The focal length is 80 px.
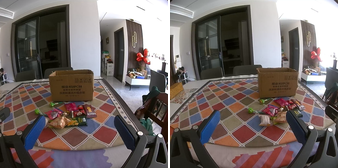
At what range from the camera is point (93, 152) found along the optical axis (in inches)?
7.07

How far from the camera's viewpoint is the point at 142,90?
7.559 ft

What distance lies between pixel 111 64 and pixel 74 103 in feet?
12.007

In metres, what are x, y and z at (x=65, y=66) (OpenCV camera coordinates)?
(-0.399, -0.380, 1.796)

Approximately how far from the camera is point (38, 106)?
0.404m

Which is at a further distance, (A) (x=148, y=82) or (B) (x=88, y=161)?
(A) (x=148, y=82)

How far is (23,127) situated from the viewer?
0.826 feet

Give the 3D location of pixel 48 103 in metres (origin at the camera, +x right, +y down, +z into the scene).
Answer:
(-0.202, 0.111, 0.433)

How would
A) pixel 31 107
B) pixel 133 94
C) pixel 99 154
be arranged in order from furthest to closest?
pixel 133 94
pixel 31 107
pixel 99 154

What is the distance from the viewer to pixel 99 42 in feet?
4.994

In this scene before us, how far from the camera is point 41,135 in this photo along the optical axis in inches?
9.03

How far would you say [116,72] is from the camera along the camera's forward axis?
364.2 cm

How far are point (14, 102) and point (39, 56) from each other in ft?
4.991

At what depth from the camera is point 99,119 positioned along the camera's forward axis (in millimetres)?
326

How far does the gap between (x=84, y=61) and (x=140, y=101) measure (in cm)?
166.4

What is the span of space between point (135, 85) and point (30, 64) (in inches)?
117.84

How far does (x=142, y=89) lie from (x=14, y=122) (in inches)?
125.01

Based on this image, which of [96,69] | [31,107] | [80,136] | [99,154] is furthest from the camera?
[96,69]

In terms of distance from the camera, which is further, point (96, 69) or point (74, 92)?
point (96, 69)

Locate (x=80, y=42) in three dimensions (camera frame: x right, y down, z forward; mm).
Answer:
(-65, -823, 1502)

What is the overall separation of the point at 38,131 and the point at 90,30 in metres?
1.768

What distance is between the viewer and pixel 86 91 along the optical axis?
1.431 ft
